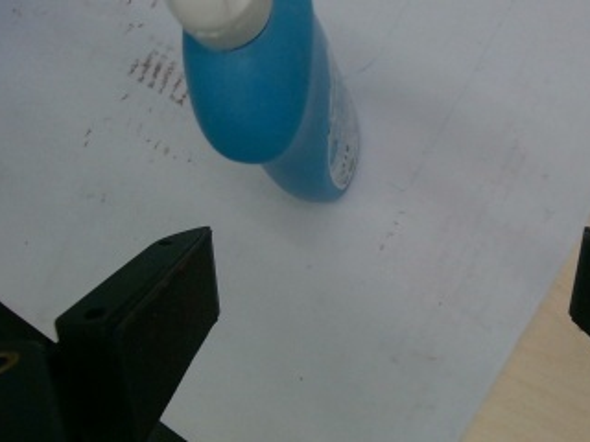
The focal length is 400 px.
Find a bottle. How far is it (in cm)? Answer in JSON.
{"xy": [270, 98], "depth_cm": 15.3}
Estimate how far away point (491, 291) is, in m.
0.287
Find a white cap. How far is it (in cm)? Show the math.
Position in the image: (224, 23)
Opposite edges: (181, 24), (264, 24)
Span in the image = 264 − 181 = 83 px
True span ≈ 2.7 cm
Distance = focal length × true span / span in the image = 400 × 2.7 / 83 = 13.0 cm
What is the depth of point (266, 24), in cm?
14.2
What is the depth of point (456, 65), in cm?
30.5
